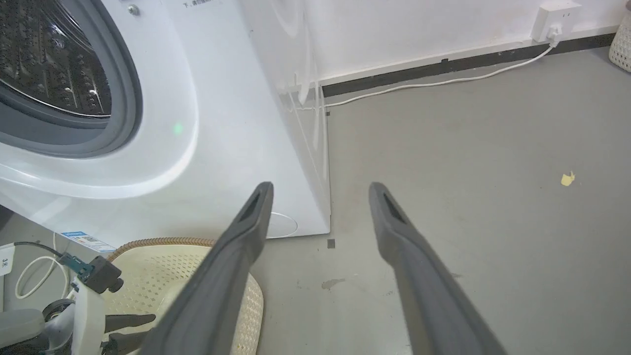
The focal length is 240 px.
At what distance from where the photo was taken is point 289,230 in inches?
19.08

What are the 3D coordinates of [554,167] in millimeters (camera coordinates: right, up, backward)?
(524, 17, -500)

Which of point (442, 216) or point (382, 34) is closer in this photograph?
point (442, 216)

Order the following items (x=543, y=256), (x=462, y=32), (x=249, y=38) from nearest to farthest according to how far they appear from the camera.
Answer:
(x=249, y=38) < (x=543, y=256) < (x=462, y=32)

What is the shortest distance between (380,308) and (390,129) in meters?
0.461

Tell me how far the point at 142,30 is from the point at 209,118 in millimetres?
98

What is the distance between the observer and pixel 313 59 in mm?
680

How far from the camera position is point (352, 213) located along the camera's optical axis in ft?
1.807

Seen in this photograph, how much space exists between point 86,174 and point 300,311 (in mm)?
438

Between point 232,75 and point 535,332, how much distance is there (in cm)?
54.8

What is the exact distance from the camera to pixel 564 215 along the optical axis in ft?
1.435

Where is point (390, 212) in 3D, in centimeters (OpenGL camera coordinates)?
(3.1, -1.4, -9.4)

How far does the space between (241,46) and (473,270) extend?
49.8 cm

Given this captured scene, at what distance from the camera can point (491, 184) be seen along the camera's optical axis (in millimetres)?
514

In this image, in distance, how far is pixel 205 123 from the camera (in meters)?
0.278

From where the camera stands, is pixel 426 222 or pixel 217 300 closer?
pixel 217 300

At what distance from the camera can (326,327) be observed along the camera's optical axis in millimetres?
422

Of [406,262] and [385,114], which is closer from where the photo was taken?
[406,262]

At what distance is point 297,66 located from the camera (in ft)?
1.291

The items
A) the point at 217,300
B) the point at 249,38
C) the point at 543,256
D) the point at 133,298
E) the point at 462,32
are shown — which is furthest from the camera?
the point at 462,32

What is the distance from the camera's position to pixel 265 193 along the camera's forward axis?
10.0 centimetres

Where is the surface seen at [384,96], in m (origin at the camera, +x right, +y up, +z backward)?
(0.232, 0.256, -0.778)

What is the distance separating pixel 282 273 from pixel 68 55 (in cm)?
60.8
